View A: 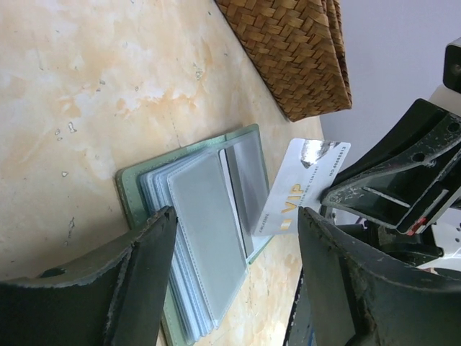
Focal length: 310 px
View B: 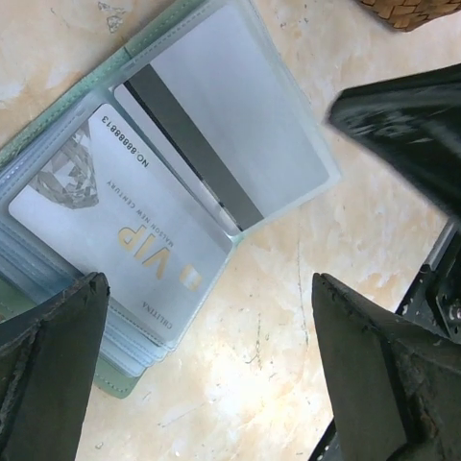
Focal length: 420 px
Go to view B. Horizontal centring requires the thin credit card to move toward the right.
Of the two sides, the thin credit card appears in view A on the right.
